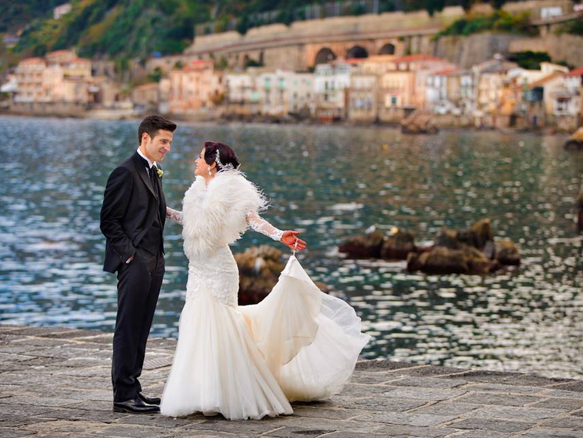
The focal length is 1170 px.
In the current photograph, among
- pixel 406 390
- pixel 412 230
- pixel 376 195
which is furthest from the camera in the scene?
pixel 376 195

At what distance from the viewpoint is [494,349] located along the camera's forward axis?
17.8 m

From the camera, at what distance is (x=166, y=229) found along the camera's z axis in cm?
3446

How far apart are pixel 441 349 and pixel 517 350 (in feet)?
3.83

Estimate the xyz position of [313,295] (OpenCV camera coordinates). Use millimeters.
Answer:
(132, 452, 6956)

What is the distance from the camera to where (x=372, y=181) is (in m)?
52.3

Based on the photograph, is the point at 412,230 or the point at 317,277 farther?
the point at 412,230

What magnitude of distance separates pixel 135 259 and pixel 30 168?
57.0 m

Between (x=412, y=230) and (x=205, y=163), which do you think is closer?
(x=205, y=163)

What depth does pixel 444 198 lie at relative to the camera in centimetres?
4505

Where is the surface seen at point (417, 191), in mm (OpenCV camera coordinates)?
(5190, -1125, 48027)

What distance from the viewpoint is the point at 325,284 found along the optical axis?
23.1 metres

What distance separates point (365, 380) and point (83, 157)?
64.4m

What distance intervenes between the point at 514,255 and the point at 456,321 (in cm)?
717

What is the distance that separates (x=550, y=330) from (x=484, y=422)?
13.3 metres

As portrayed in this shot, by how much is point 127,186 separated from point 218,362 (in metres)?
1.13

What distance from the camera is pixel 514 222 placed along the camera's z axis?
36.7 metres

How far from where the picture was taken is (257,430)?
6298 mm

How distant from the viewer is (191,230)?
695 centimetres

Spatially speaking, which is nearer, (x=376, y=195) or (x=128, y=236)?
(x=128, y=236)

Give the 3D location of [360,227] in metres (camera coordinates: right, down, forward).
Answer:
(2.03, 0.26, 34.52)

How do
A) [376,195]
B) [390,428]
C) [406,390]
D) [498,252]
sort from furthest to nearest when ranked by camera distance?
[376,195]
[498,252]
[406,390]
[390,428]

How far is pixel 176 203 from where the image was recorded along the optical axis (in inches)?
1682
